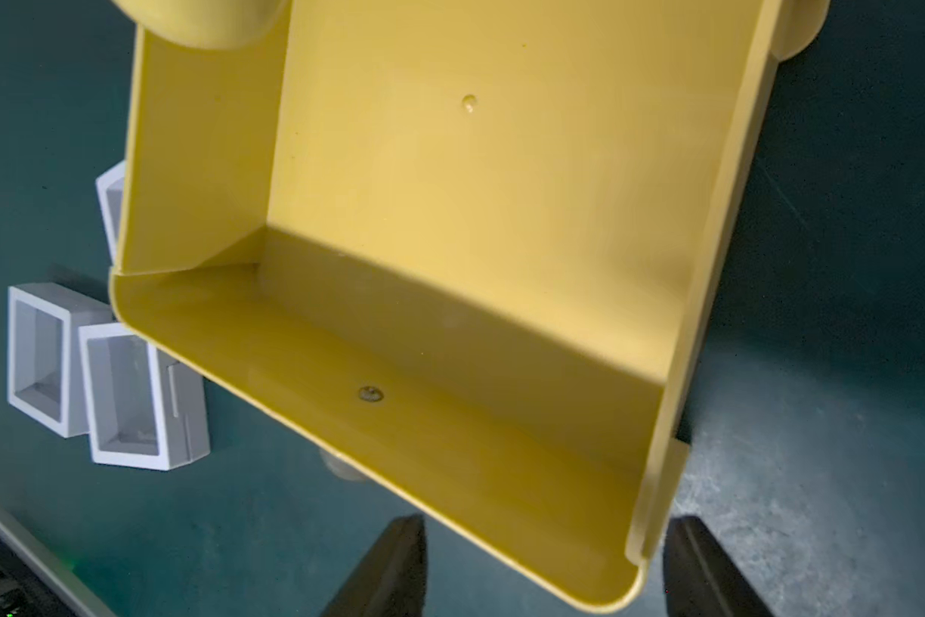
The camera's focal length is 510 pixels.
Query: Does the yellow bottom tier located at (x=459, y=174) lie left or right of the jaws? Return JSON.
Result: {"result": "left"}
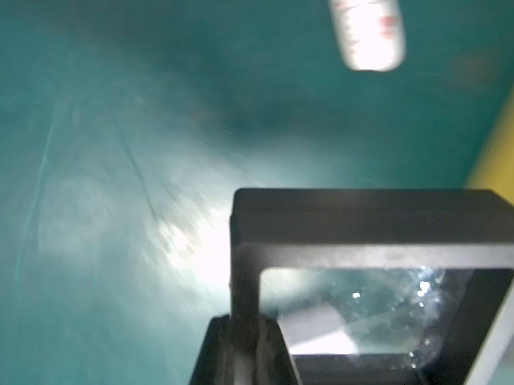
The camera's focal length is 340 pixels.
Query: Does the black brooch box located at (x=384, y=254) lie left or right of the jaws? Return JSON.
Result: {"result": "right"}
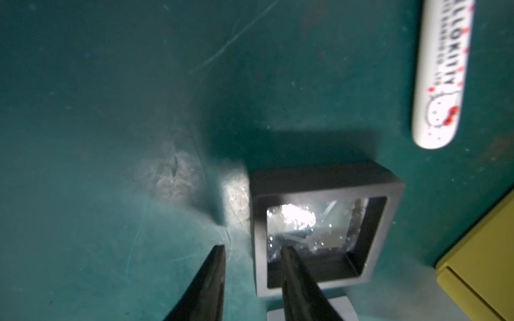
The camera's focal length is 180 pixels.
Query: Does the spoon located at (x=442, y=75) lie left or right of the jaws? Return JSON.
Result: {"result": "right"}
